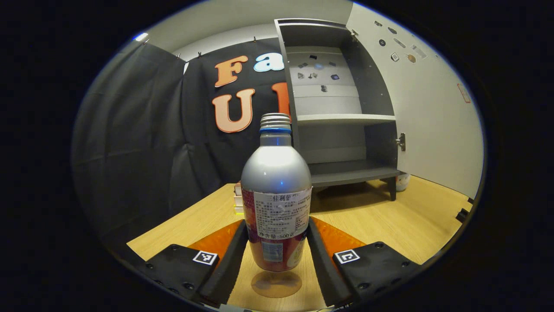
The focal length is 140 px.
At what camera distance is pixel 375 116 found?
1.099ft

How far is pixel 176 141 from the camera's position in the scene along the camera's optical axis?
0.774 meters

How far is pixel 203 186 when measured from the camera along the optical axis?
91.8 centimetres

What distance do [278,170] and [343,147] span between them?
0.600m

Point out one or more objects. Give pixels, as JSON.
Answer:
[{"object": "light wooden table", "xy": [389, 221]}]

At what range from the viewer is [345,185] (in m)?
0.600

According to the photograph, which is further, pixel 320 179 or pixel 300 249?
pixel 320 179

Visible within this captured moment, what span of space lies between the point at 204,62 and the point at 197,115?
599 mm

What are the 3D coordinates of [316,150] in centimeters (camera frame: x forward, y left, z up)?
(62.0, -18.7, 3.5)

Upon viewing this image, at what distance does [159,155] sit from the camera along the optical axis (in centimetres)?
64.2

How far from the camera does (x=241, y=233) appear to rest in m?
0.108

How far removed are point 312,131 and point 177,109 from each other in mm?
964

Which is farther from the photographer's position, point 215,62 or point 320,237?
point 215,62

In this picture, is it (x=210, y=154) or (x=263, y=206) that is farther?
(x=210, y=154)

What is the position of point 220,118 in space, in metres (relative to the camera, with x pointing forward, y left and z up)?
(0.863, 0.382, 0.298)

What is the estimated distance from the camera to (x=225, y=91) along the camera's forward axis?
0.838m

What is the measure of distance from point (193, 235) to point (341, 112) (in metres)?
0.844

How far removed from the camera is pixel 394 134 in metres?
0.352
